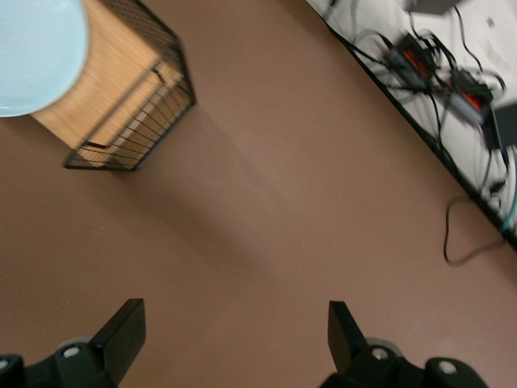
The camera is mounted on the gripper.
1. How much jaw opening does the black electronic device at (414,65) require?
3.5 in, roughly.
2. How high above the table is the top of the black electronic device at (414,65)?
Its top is 1.1 in up.
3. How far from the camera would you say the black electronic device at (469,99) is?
The depth is 22.1 in.
